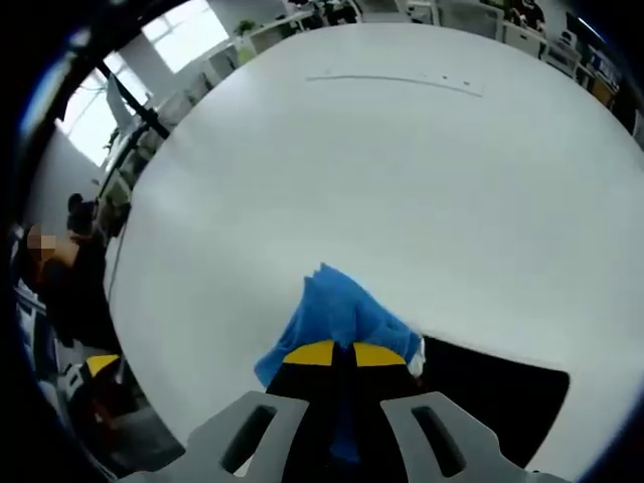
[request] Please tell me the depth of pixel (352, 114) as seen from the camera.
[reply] Approximately 21.7 centimeters
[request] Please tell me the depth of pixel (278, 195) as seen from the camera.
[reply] Approximately 19.6 centimeters
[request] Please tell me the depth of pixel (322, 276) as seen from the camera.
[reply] Approximately 12.8 centimeters
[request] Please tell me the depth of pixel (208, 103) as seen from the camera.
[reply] Approximately 41.2 centimeters
